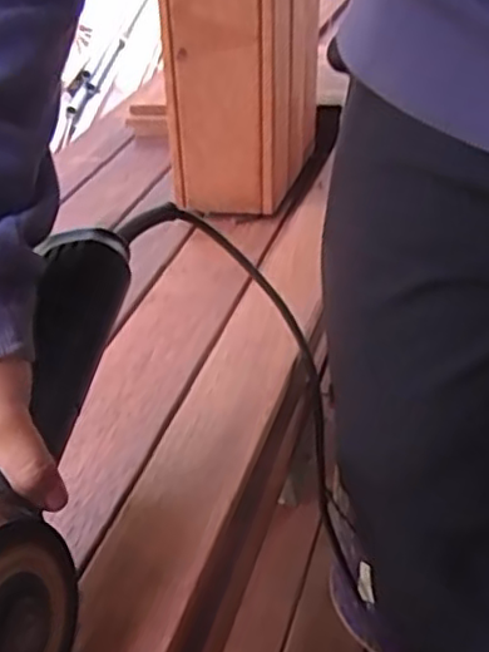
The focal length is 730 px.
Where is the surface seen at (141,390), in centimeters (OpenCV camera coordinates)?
(-8.4, 5.3, 58.0)

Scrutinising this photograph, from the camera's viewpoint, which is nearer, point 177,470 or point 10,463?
point 10,463

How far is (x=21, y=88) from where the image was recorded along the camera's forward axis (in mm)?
364

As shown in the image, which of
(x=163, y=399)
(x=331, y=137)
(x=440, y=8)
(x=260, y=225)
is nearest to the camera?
(x=440, y=8)

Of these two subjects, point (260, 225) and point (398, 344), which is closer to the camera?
point (398, 344)

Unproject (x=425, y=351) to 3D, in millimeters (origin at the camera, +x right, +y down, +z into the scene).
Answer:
(102, 17, 433)

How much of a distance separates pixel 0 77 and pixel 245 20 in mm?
418

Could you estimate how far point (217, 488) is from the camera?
451 millimetres

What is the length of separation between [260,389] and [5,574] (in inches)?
10.69

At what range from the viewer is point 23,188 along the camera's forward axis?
14.51 inches

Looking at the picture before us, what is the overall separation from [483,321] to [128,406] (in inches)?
10.55

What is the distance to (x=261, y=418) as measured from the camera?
506mm

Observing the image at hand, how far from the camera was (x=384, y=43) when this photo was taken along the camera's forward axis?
16.37 inches

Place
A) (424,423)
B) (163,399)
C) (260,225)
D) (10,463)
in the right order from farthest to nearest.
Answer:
1. (260,225)
2. (163,399)
3. (424,423)
4. (10,463)

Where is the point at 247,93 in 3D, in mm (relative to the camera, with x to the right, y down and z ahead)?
(0, -221, 755)

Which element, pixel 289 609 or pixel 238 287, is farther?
pixel 289 609

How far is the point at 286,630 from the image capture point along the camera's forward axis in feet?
2.833

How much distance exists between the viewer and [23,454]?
0.329m

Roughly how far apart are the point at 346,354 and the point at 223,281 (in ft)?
0.969

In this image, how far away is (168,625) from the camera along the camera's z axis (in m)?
0.363

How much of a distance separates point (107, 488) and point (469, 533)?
0.793ft

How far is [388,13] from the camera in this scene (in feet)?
1.368

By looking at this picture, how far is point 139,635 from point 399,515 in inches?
7.22
